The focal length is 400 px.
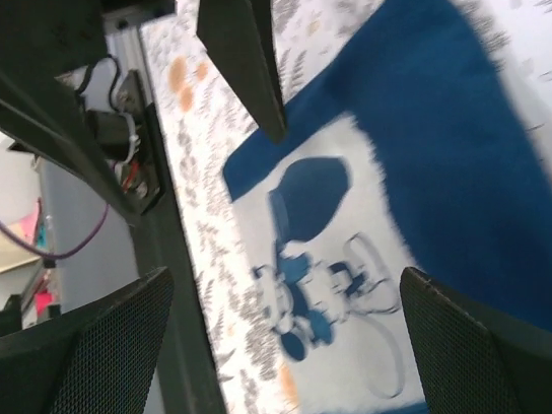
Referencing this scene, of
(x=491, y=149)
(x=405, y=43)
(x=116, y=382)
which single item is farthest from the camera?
(x=405, y=43)

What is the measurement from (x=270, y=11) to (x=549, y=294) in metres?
0.178

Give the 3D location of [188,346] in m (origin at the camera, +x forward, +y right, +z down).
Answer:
(0.434, -0.096, 0.154)

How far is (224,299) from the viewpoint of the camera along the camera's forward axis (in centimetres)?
38.6

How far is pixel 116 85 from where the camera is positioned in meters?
0.612

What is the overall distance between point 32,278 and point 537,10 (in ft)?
3.427

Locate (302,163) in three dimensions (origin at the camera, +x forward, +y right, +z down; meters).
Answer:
(0.278, 0.019, -0.030)

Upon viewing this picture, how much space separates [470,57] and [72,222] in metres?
0.752

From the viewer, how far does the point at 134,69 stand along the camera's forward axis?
563mm

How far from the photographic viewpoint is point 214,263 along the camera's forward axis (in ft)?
1.313

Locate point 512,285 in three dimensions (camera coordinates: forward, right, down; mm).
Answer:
(187, 115, 38)

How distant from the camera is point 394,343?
8.79 inches

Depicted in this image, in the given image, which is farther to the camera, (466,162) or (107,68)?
(107,68)

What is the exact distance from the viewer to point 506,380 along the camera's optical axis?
0.241 feet

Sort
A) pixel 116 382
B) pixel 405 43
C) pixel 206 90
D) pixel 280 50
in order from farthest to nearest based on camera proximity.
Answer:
pixel 206 90 > pixel 280 50 > pixel 405 43 > pixel 116 382

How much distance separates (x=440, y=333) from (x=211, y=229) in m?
0.320

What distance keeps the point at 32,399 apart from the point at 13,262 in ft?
7.487

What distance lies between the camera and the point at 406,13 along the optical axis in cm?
23.9

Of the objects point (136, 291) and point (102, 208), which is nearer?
point (136, 291)

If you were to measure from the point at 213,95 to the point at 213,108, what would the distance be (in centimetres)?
1.3

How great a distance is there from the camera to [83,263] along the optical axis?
0.708 meters

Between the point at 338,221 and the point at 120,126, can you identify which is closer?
the point at 338,221

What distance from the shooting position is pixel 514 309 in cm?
18.5
